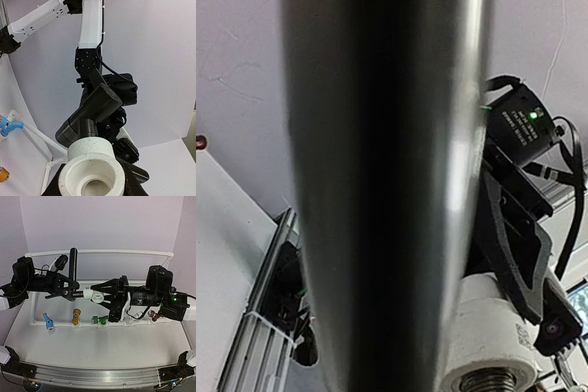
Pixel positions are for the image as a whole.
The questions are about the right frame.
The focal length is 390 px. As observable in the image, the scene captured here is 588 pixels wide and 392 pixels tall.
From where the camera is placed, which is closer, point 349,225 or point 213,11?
point 349,225

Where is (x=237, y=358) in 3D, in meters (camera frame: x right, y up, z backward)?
(-0.220, -0.233, -0.489)

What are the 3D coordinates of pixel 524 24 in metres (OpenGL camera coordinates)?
(0.246, 0.315, -0.635)

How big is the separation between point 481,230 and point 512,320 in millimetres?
46

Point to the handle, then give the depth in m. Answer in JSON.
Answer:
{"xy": [386, 186], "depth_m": 0.036}

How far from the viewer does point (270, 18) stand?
2.067 ft

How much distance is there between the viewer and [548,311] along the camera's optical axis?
230 mm

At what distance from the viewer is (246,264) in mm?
637

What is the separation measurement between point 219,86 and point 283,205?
0.29 metres

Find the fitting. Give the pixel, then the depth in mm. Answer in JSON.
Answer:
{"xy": [494, 339], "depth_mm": 129}

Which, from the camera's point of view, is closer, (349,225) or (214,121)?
(349,225)

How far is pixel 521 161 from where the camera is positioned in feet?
0.89

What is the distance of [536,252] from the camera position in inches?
7.33

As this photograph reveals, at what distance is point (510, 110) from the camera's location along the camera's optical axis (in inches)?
10.39

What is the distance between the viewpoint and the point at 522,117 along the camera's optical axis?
264 millimetres

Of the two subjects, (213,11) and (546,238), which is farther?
(213,11)

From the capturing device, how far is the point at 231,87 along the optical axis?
0.68m

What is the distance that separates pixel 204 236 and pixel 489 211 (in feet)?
1.78

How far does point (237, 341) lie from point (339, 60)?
0.58m
